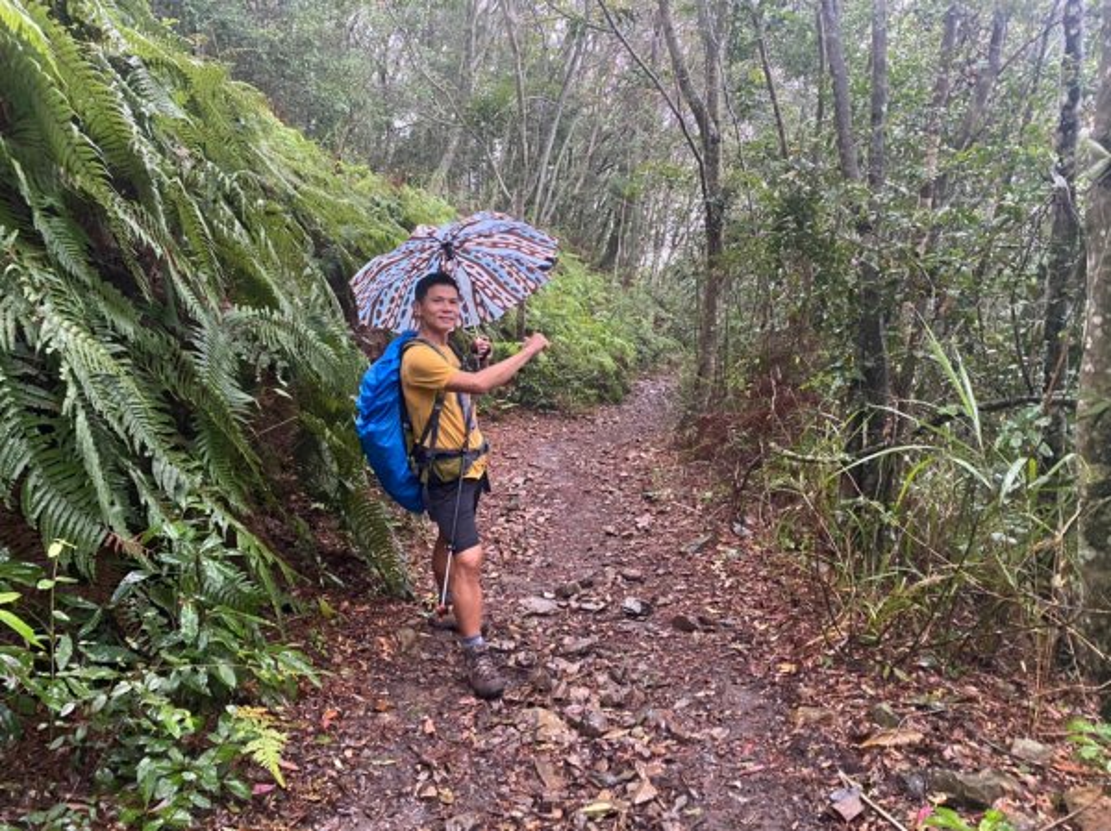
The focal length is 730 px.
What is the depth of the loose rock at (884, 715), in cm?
302.3
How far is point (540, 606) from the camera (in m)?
4.617
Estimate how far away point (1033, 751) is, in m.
2.754
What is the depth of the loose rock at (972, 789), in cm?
257.6
